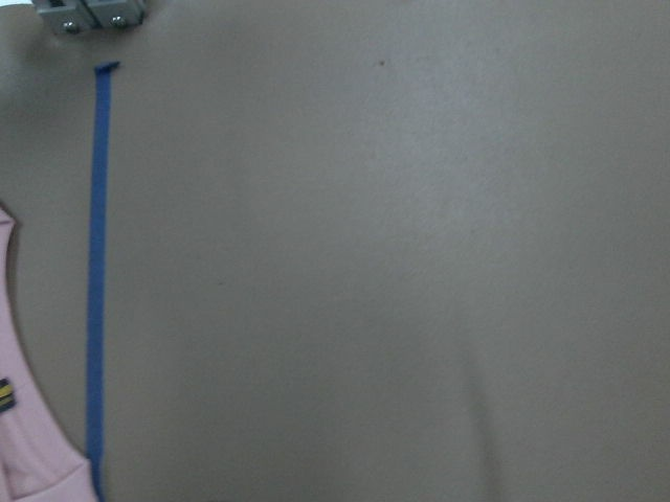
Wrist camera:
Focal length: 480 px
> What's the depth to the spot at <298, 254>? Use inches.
About 11.3 in
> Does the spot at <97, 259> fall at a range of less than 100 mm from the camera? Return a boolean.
False
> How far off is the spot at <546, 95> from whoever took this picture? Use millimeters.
About 307 mm
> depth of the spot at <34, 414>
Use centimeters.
About 26.7 cm
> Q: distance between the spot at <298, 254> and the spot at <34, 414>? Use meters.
About 0.171 m
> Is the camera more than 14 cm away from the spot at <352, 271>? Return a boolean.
True
